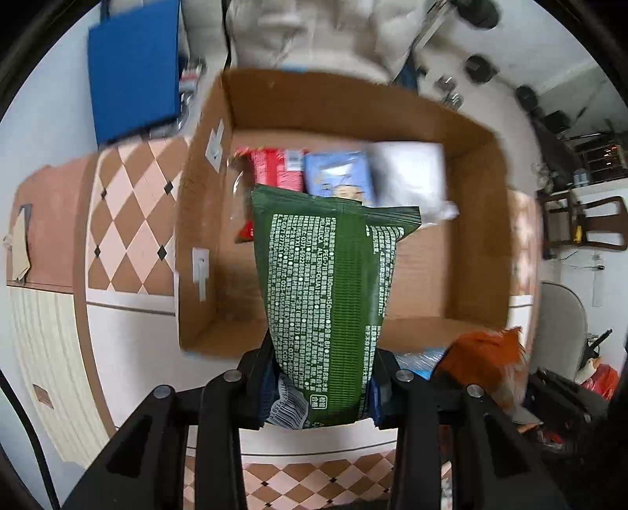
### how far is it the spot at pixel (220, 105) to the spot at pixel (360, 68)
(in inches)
Roughly 27.7 in.

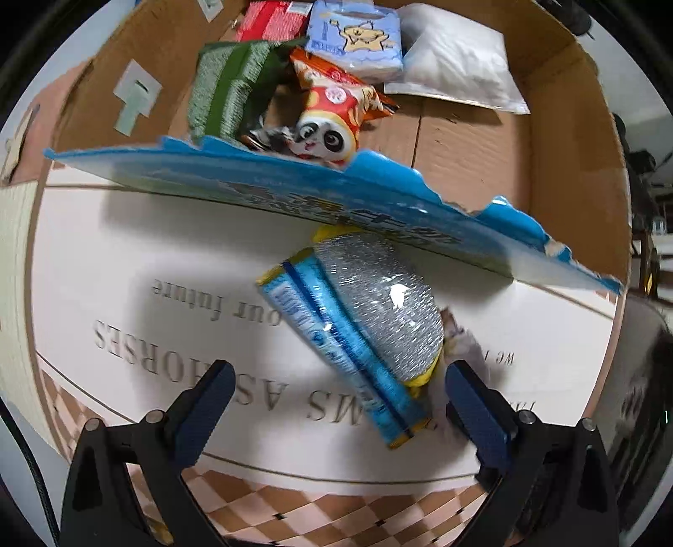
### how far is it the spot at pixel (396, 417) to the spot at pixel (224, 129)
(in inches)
Roughly 8.3 in.

